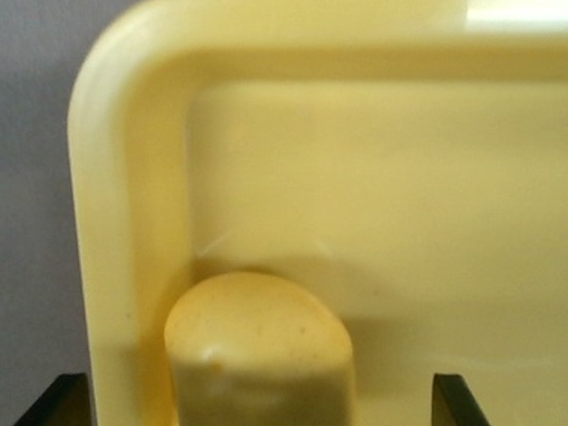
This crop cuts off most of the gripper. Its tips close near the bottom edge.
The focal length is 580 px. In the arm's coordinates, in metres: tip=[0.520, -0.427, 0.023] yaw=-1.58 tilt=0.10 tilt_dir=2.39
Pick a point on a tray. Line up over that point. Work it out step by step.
Tray: at (514, 178)
Going straight down, the gripper lands at: (262, 412)
Offset right in the image ≈ 0.074 m
Offset up in the image ≈ 0.064 m
Image right, in the arm's axes = (cos(yaw), sin(yaw)) = (cos(-1.58), sin(-1.58)) = (-0.009, -1.000)
Image up, in the arm's axes = (-sin(yaw), cos(yaw)) = (1.000, -0.009)
Move = offset right * image right + offset up * image up = 0.074 * (-0.009, -1.000) + 0.064 * (1.000, -0.009) = (0.063, -0.075) m
New position = tip + move = (0.520, -0.427) + (0.063, -0.075) = (0.583, -0.502) m
Length of the move = sqrt(0.063^2 + (-0.075)^2) = 0.098 m
Lined up to begin with (within 0.02 m)? 0.098 >= 0.02, so no
